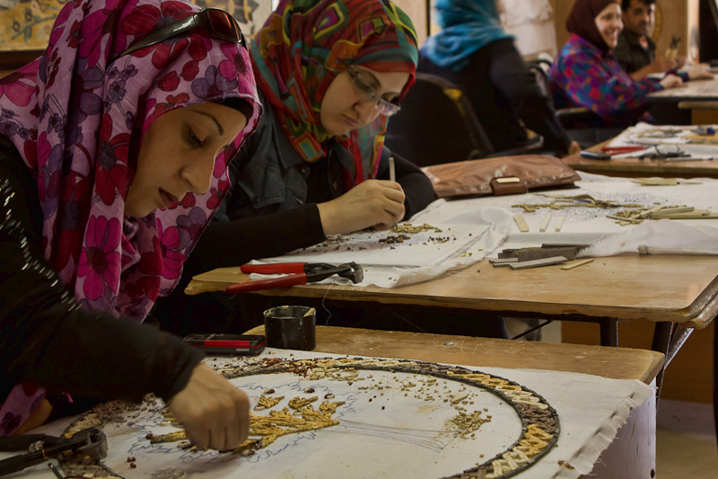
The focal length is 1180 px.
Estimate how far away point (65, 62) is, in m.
1.436
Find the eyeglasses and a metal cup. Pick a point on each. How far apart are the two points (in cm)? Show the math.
Eyeglasses: at (192, 22), depth ≈ 147.1 cm
Metal cup: at (291, 327), depth ≈ 158.3 cm
Offset across the image ≈ 40.4 cm
Depth offset = 158.3 − 147.1 = 11.2 cm
Distance = √(offset across the image² + depth offset²) = √(40.4² + 11.2²) = 41.9 cm
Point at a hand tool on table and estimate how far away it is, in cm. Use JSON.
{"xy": [294, 274], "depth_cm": 180.1}
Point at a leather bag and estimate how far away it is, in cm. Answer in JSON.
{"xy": [499, 176], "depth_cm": 255.0}
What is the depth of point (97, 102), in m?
1.437
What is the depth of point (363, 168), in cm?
237.2
